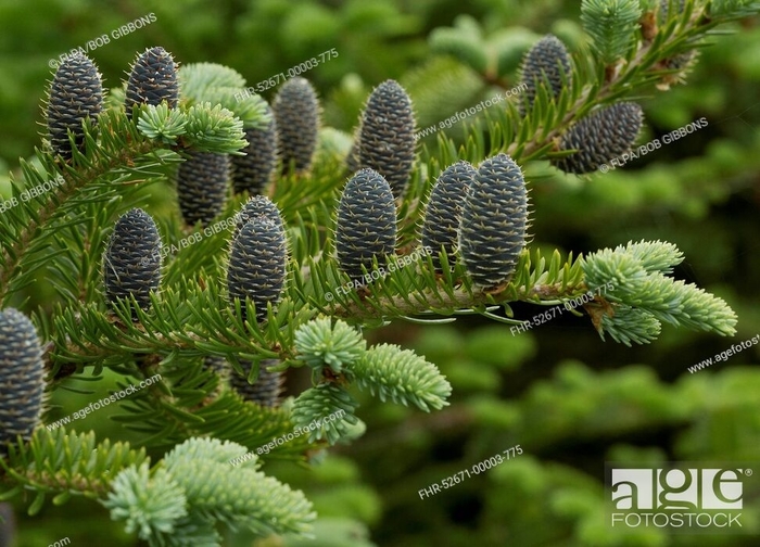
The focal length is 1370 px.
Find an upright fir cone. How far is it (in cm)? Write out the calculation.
Position in the image: (494, 223)
Opposite edges: (486, 289), (502, 154)
Size in the image = sqrt((502 - 486)^2 + (289 - 154)^2) = 136 px
True size: about 6.1 cm
Depth = focal length * true size / size in the image = 1370 * 6.1 / 136 = 61.4 cm
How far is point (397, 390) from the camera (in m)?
0.602
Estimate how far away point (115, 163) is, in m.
0.630
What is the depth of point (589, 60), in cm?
74.7
